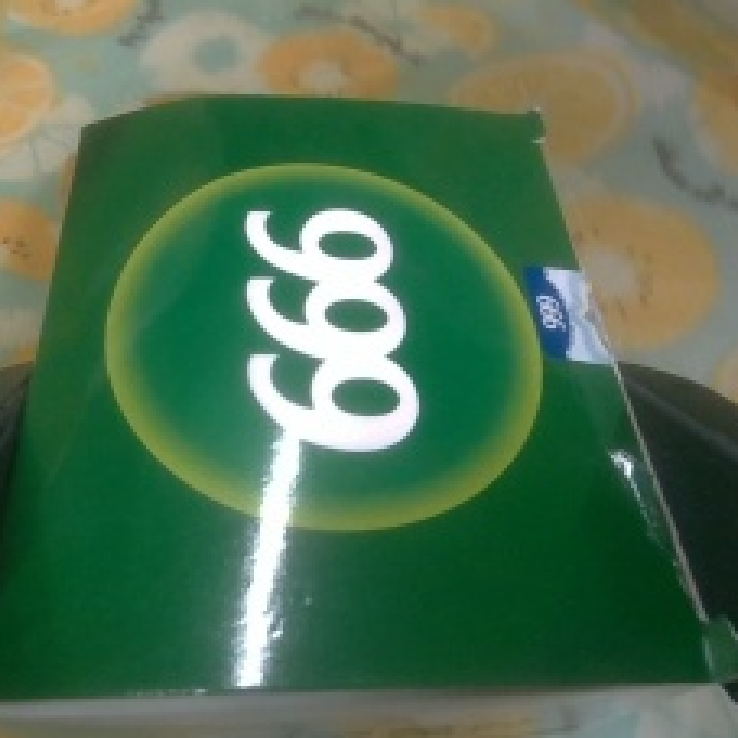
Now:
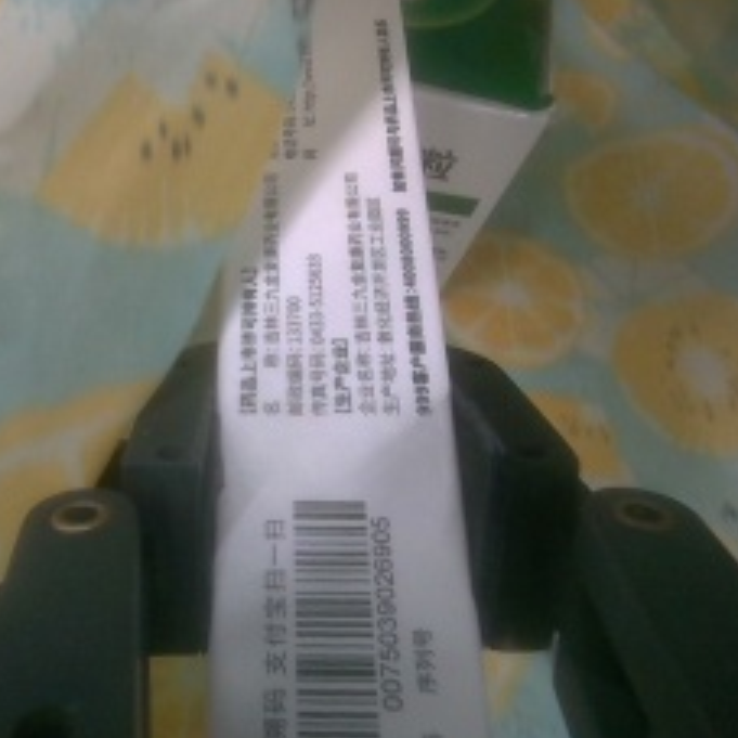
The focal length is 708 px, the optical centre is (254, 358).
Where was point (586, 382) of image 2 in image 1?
hidden
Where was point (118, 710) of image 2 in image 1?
on the gripper
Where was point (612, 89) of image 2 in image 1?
[488, 17]
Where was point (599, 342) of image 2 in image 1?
hidden
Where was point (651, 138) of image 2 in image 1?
[532, 58]
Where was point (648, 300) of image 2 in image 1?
hidden
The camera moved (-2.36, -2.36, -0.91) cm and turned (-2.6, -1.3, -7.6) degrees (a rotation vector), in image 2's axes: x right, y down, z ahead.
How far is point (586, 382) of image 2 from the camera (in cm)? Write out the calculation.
In image 1: hidden, so can't triangulate
Depth ≈ 20.1 cm
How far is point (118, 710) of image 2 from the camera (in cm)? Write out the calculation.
In image 1: it moves with the camera, so can't triangulate
Depth ≈ 4.7 cm
